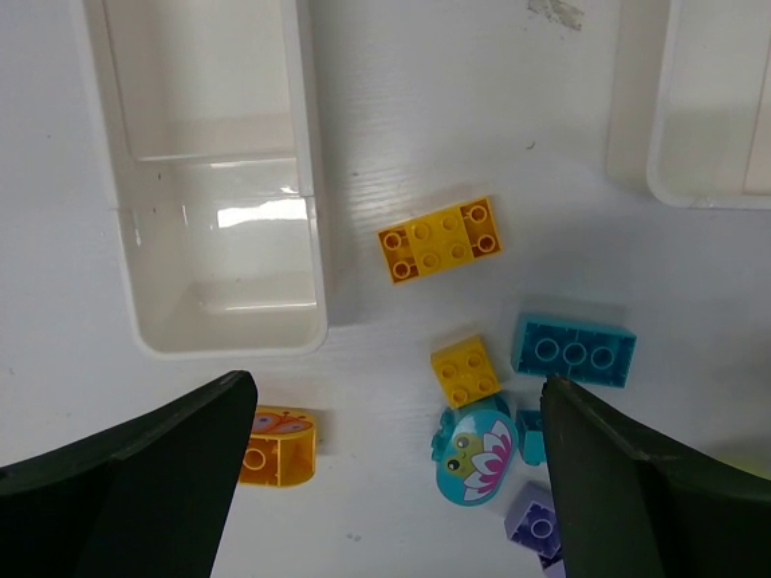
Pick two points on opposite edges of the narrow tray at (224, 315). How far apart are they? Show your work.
True size ~ 9.4 cm
Edge pixels: (115, 181), (311, 162)
Size in the image = sqrt((311 - 115)**2 + (181 - 162)**2) = 197 px
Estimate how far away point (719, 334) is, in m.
0.310
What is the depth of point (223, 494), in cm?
13.0
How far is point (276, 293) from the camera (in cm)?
30.9
